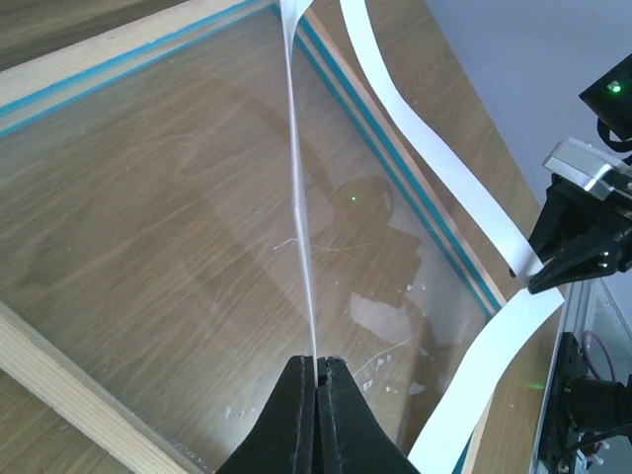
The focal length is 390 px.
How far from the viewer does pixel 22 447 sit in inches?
7.01

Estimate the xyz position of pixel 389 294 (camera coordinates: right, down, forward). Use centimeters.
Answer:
(6.8, 4.9, 35.3)

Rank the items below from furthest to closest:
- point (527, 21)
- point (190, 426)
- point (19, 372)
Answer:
point (527, 21)
point (190, 426)
point (19, 372)

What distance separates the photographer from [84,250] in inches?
8.29

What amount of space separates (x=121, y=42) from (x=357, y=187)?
0.699 feet

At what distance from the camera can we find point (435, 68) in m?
0.501

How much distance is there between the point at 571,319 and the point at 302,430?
0.664 meters

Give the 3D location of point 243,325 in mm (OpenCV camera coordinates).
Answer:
(-47, 56, 259)

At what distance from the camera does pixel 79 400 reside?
179mm

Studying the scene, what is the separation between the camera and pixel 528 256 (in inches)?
13.01

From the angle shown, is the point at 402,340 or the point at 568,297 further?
the point at 568,297

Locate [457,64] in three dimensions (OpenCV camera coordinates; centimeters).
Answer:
(20.2, -24.9, 54.3)

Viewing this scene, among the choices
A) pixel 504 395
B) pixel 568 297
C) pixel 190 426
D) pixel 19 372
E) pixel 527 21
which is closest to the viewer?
pixel 19 372

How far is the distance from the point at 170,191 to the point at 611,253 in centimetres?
34.1

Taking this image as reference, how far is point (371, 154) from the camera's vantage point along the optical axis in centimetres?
38.0

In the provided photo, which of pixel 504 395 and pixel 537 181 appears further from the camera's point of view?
pixel 537 181

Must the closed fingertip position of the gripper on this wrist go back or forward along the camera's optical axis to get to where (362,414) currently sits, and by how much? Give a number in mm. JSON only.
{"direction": "back", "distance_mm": 31}

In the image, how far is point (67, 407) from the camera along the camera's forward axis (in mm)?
175

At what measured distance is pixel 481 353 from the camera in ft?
1.212

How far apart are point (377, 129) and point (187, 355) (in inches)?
10.37

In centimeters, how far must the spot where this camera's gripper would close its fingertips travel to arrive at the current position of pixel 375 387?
24.5

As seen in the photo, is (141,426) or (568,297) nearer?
(141,426)

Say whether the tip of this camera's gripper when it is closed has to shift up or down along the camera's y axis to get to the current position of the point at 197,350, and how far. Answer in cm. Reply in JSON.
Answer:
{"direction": "down", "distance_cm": 3.3}

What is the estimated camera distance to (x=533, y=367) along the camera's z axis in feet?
1.608

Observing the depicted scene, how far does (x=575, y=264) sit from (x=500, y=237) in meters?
0.061

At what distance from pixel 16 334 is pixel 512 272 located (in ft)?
1.190

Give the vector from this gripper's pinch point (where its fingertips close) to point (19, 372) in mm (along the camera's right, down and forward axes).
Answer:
(-130, 23, 72)
